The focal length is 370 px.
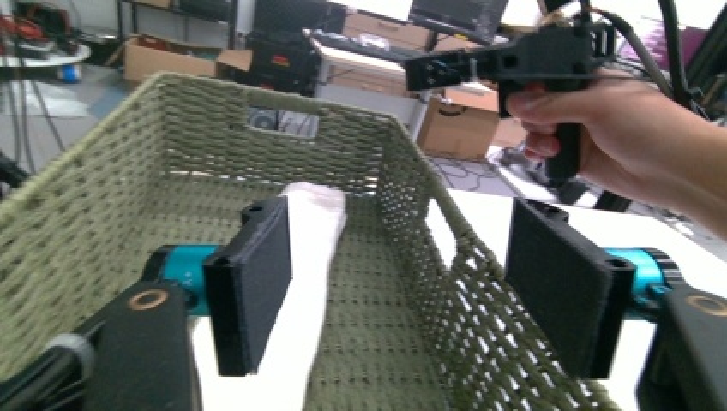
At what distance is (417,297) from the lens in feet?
1.089

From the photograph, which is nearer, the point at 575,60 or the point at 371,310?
the point at 575,60

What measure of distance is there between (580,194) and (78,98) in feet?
10.273

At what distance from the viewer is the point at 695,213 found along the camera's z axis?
220 mm

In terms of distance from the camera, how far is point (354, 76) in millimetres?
2199

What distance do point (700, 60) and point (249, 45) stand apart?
2470 millimetres

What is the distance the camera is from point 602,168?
0.268 m

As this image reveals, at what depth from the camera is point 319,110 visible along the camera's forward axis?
0.421 metres

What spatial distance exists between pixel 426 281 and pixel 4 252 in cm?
26.6

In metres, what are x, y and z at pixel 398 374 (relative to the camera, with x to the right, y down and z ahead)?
(0.026, 0.126, 0.278)

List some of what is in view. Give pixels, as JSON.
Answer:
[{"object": "towel", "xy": [299, 283]}]

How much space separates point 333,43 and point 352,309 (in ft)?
5.112

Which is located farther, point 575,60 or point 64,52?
point 64,52

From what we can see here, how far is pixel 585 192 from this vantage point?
243.7 centimetres

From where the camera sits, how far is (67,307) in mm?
221

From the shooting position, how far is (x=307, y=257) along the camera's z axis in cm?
34.2

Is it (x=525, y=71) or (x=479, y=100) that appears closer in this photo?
(x=525, y=71)

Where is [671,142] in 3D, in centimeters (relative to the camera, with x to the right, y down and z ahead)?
(17.8, -3.6, 21.3)
